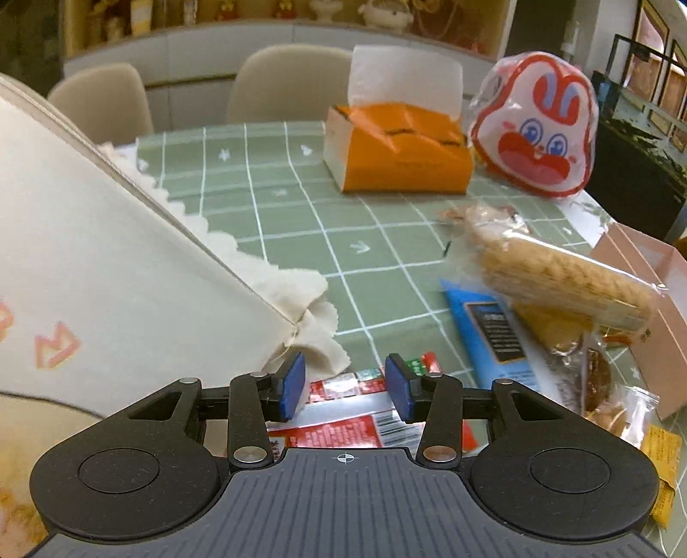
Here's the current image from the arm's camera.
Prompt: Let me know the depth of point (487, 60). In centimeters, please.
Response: About 101.0 centimeters from the camera.

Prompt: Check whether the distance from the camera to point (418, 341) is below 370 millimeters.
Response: Yes.

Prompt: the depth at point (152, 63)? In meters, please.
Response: 0.729 meters or so.

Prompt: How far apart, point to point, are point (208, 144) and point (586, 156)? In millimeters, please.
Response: My estimate is 530 millimeters.

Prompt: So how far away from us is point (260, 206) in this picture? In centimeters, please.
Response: 28.0 centimeters.

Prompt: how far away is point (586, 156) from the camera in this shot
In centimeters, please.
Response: The depth is 35.7 centimeters.

